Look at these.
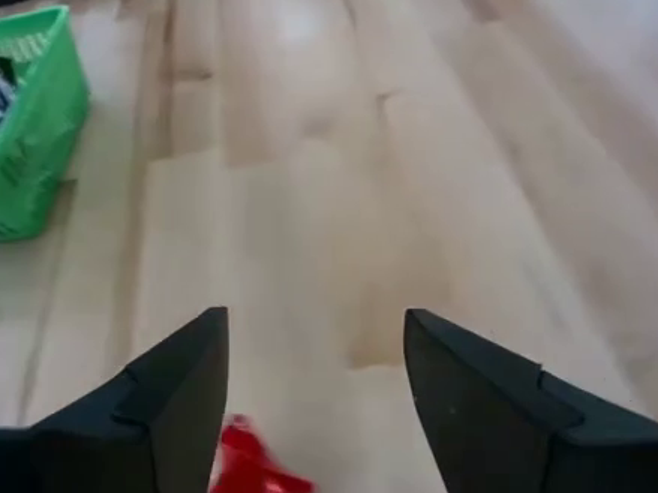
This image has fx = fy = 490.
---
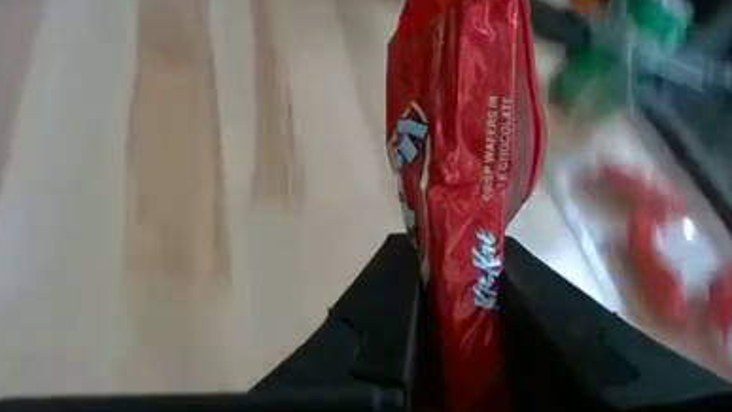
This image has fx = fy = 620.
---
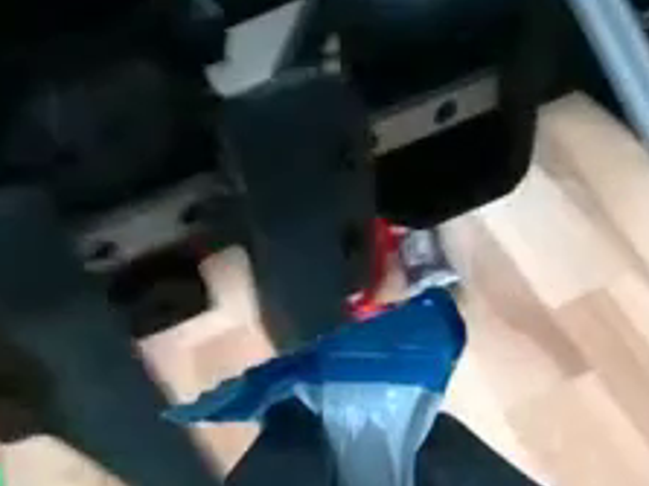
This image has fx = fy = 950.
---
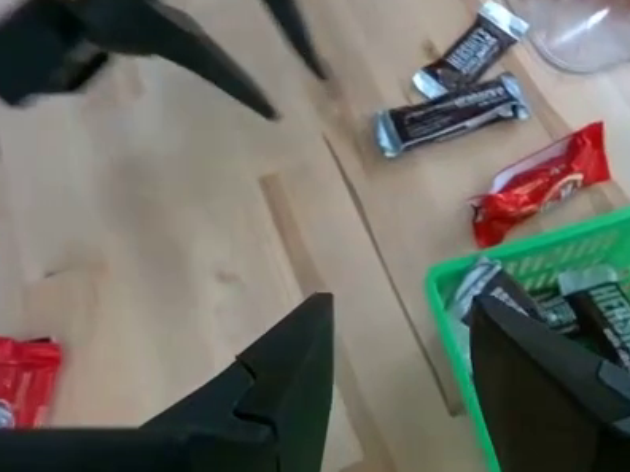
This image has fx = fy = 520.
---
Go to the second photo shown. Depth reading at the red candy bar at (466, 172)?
0.086 metres
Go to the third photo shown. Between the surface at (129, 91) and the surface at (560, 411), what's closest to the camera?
the surface at (129, 91)
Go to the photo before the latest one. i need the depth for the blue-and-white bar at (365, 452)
0.095 metres
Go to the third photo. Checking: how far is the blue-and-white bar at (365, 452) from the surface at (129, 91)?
0.109 metres
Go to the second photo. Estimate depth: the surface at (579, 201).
0.431 metres
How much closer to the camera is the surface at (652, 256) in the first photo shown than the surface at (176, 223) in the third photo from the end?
0.066 metres
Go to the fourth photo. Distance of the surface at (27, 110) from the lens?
0.324 metres
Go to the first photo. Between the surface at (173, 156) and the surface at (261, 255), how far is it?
0.094 metres
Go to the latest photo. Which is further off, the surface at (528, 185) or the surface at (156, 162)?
the surface at (156, 162)
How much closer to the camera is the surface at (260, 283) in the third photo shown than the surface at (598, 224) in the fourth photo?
0.032 metres
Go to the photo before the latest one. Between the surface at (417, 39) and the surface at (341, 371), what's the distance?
0.109 metres
